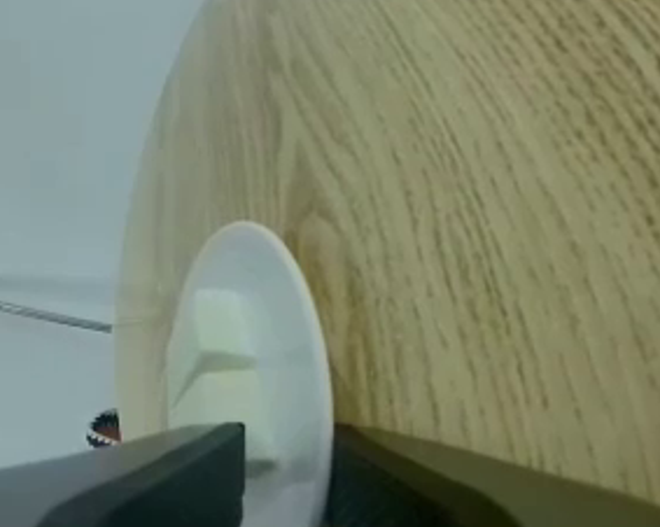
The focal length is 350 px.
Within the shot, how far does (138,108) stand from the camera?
24.50 inches

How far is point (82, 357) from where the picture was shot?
2.219ft

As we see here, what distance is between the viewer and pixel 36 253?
0.570 meters

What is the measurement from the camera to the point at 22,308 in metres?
0.571

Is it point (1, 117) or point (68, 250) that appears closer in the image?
point (1, 117)

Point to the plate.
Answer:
(276, 392)

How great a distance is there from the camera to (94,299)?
26.55 inches

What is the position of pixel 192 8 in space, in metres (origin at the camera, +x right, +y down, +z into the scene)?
(-0.282, -0.547, 0.616)

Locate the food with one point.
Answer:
(213,343)

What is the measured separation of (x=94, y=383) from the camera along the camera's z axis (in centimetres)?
70.6

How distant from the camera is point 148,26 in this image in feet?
1.892

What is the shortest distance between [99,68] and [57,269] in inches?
16.46

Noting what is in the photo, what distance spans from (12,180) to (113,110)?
0.791ft

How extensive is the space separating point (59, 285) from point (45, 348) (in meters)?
0.151

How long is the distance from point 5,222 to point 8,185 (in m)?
0.074

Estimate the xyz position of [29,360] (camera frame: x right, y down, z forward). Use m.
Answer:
(-0.650, 0.216, 0.597)

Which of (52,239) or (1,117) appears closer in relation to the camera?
(1,117)

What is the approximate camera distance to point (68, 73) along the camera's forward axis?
0.514m
